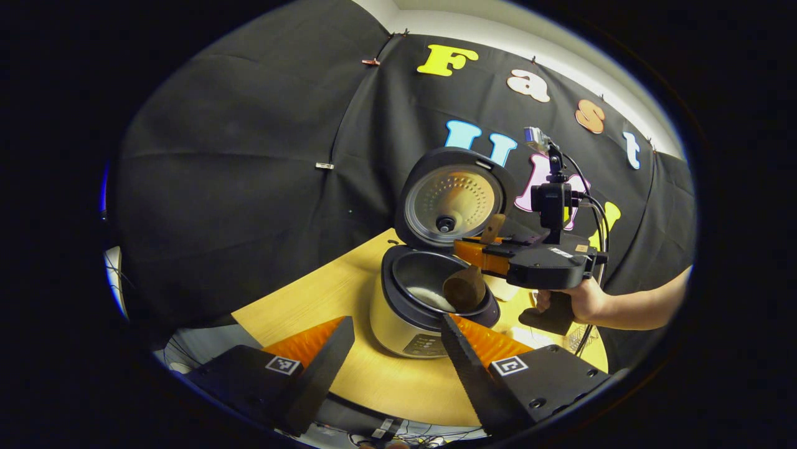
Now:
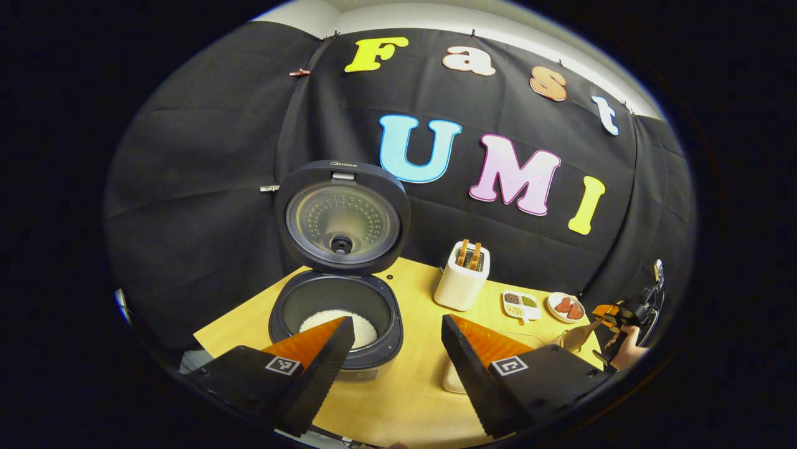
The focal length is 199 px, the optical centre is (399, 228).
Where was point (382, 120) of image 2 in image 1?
[449, 123]
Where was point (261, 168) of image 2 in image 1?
[319, 144]
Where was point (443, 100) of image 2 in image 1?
[504, 116]
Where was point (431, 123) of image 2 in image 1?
[492, 135]
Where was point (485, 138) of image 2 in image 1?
[534, 157]
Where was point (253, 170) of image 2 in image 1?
[311, 144]
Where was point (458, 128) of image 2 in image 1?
[514, 144]
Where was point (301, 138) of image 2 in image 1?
[365, 124]
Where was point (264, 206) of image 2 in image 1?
[317, 182]
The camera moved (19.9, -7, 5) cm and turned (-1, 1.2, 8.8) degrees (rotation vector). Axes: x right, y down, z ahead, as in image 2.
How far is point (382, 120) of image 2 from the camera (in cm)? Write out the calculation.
Same point in image 1: (449, 123)
Lens distortion: too large to triangulate
Depth: about 73.0 cm
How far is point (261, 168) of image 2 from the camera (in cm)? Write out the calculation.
Same point in image 1: (319, 144)
Lens distortion: too large to triangulate
Depth: about 71.4 cm
